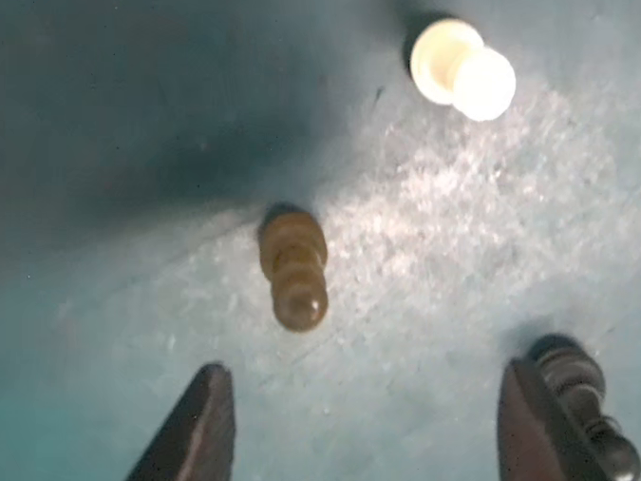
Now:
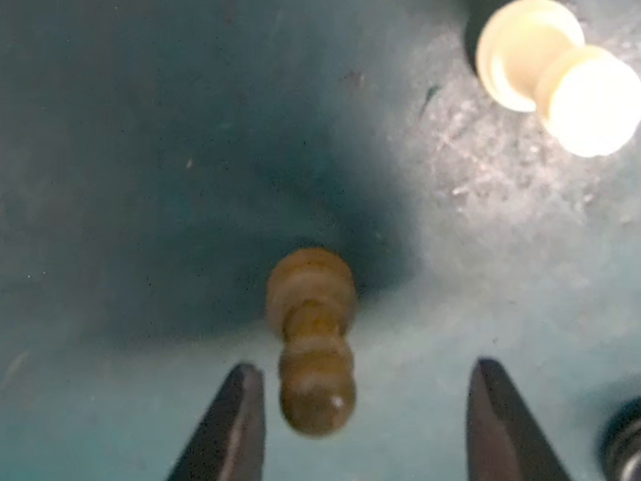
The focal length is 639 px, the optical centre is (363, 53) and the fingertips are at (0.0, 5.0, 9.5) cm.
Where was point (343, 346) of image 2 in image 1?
[318, 274]
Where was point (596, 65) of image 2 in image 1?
[485, 59]
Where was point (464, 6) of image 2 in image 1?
[401, 28]
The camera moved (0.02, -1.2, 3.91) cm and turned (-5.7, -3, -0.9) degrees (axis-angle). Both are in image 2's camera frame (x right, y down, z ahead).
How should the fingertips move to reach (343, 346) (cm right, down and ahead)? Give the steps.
In image 1: (318, 274)
Lens distortion: small
Corrected for the turn = (318, 274) rotated by (5.7, 3, 0.9) degrees = (349, 204)
Disparity in y = 204 - 346 = -142 px
Pixels from centre = 204 - 53 = 151 px
Depth = (focal length × move down - pixels from centre × move ahead) / disparity = (639 × (-1.2) - 151 × 3.91) / (-142) = (-766.8 - 590.41) / (-142) = -1357.21 / (-142) = 9.6 cm
Right of the camera ≈ -0.3 cm
Down from the camera ≈ 4.1 cm
From the fingertips = (right, down, depth) - fingertips = (-0.3, 4.1, 9.6) - (0.0, 5.0, 9.5) = (-0.3, -0.9, 0.1) cm
Between the fingers? yes
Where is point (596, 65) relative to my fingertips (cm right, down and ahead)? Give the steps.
In image 1: (485, 59)
Lens distortion: small
Corrected for the turn = (485, 59) rotated by (5.7, 3, 0.9) degrees = (521, -3)
Disparity in x = 521 - 596 = -75 px
Pixels from centre = 521 - 363 = 158 px
Depth = (focal length × move right - pixels from centre × move ahead) / disparity = (639 × 0.02 - 158 × 3.91) / (-75) = (12.78 - 617.78) / (-75) = -605 / (-75) = 8.1 cm
Right of the camera = (x - centre x) × depth / focal length = (596 - 363) × 8.1 / 639 = 3.0 cm
Down from the camera = (y - centre y) × depth / focal length = (65 - 53) × 8.1 / 639 = 0.2 cm
From the fingertips = (right, down, depth) - fingertips = (3.0, 0.2, 8.1) - (0.0, 5.0, 9.5) = (3.0, -4.8, -1.4) cm
Between the fingers? no
